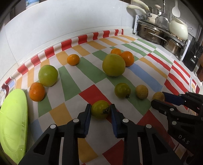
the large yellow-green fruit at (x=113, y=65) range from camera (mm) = 143
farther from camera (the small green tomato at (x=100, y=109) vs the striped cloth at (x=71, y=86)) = striped cloth
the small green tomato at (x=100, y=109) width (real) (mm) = 25
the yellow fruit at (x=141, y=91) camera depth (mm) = 124
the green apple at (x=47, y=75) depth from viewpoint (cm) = 13.4
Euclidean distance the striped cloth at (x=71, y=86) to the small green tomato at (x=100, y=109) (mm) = 89
